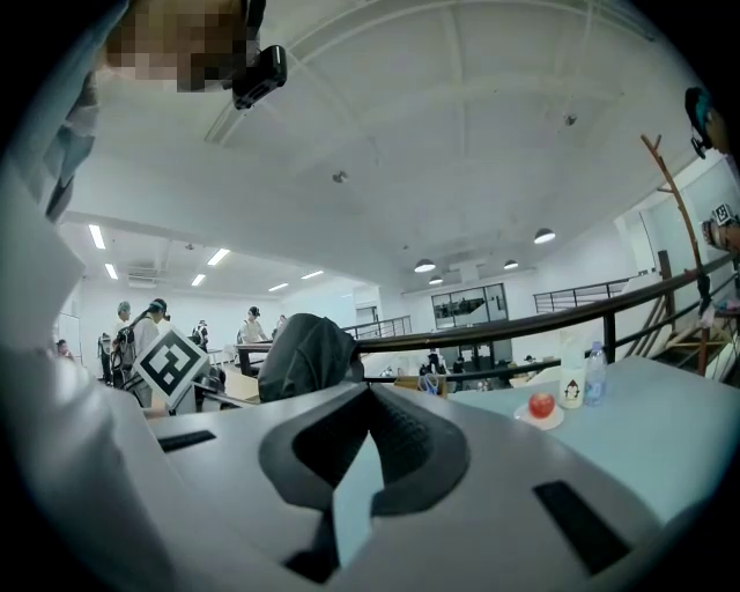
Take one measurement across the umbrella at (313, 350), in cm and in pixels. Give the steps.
Physical size ≈ 12.3 cm
Edges: (264, 362), (357, 341)
Size in pixels = √((357 - 264)² + (362 - 341)²) = 95 px
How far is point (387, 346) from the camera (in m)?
0.890
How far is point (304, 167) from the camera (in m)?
2.238
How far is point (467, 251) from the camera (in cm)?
540.9
